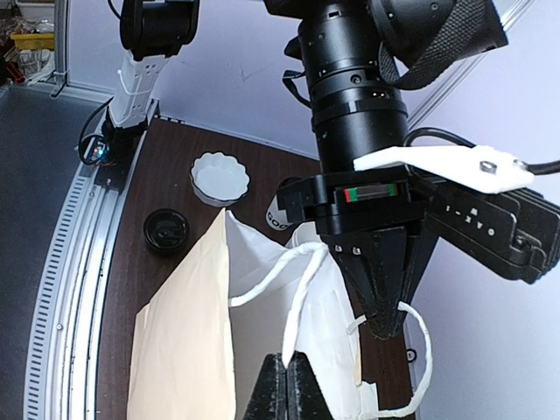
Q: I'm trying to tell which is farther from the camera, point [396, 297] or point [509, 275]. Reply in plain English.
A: Looking at point [396, 297] and point [509, 275], the one further back is point [396, 297].
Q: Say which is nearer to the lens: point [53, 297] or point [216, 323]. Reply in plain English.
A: Between point [53, 297] and point [216, 323], the one that comes first in depth is point [216, 323].
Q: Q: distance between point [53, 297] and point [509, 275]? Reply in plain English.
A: Going straight from point [53, 297] to point [509, 275] covers 587 mm.
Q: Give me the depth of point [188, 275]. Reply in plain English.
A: The depth of point [188, 275] is 226 mm.
